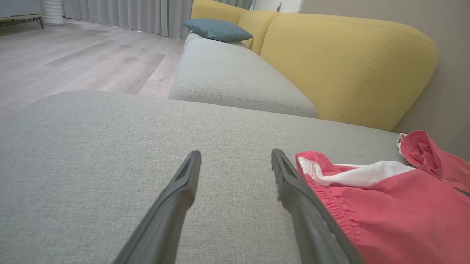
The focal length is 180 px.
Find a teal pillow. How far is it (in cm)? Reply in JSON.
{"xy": [219, 30], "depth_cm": 147.5}
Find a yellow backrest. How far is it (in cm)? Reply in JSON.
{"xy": [358, 62], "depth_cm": 59.5}
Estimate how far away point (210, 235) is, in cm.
17.2
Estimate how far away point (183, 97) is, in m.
0.573
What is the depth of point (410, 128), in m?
0.682
